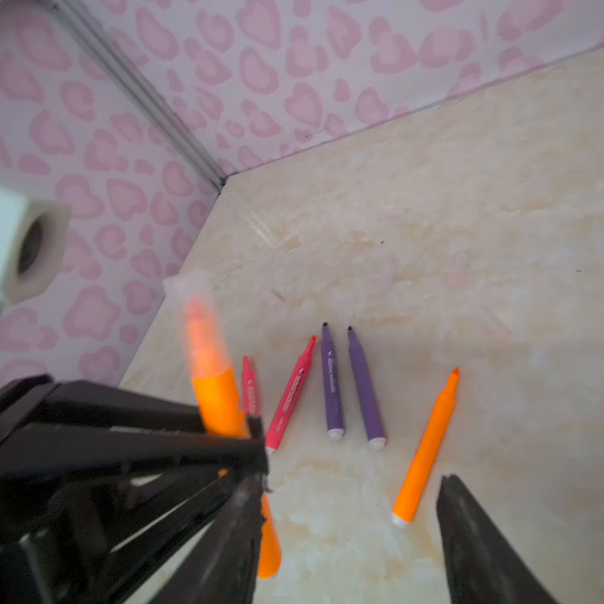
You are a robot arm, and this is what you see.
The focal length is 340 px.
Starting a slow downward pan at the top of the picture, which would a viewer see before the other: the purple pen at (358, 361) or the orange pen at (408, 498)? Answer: the purple pen
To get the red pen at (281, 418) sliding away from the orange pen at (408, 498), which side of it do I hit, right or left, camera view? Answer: right
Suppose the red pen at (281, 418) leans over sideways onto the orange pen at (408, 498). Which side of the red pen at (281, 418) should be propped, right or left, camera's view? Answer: right
